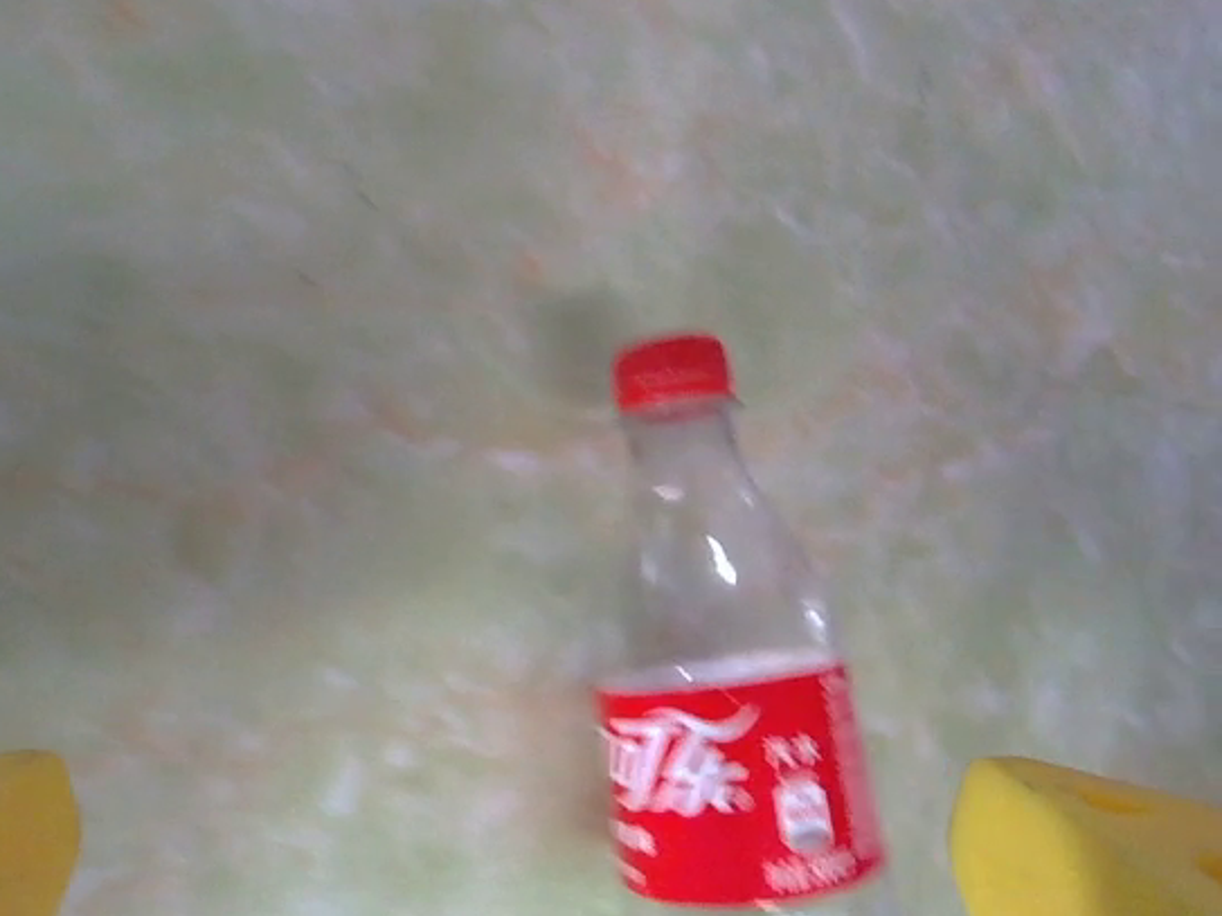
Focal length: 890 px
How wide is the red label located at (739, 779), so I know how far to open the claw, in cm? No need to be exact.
about 6cm

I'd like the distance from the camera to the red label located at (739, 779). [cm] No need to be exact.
about 19cm

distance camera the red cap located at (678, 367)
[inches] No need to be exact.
about 9in

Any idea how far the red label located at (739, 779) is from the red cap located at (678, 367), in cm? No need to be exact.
about 10cm

